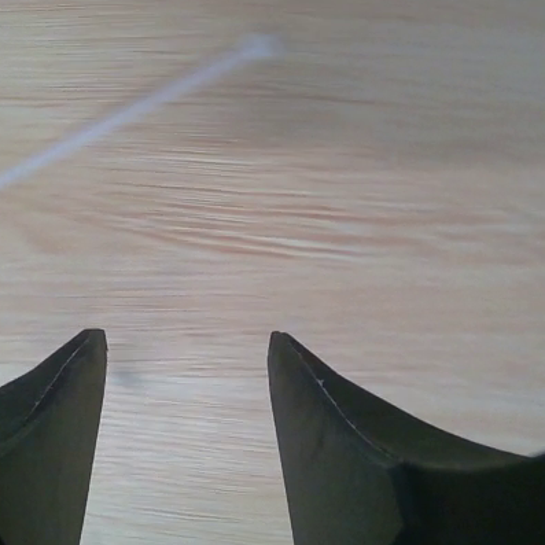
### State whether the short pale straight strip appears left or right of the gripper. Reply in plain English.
I'm going with right.

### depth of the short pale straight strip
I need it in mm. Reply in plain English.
Maybe 193 mm.

